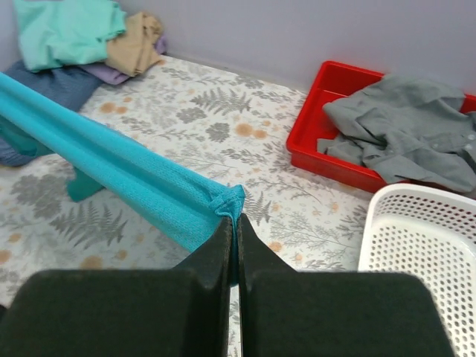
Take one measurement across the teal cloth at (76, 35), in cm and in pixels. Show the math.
Actual span ≈ 25.7 cm
Opposite edges: (18, 35), (116, 35)
Span in the image = 116 - 18 = 98 px
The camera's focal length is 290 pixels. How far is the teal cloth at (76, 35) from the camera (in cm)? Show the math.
Distance from the camera = focal length · actual span / span in the image = 290 · 25.7 / 98 = 76.1 cm
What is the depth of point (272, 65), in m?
0.767
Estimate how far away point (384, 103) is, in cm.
66.7
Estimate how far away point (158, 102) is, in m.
0.748
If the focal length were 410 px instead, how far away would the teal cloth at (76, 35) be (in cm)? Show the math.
Distance from the camera = focal length · actual span / span in the image = 410 · 25.7 / 98 = 107.5 cm
